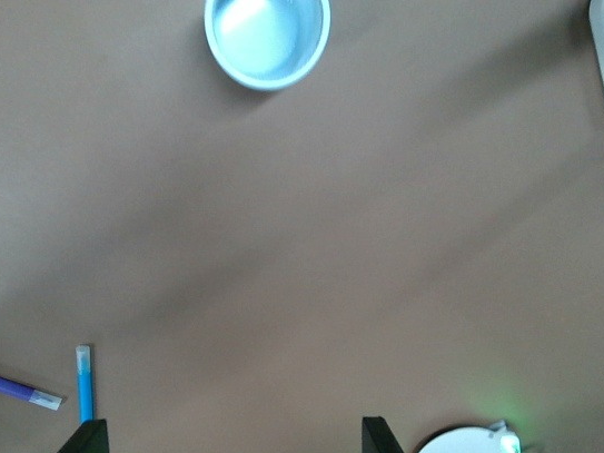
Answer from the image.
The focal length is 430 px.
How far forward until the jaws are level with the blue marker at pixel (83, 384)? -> To be level with the blue marker at pixel (83, 384), the gripper must still advance 35.6cm.
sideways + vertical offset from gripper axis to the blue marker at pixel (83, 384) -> The alignment correction needed for the blue marker at pixel (83, 384) in the gripper's frame is 20.8cm to the left and 12.5cm down.
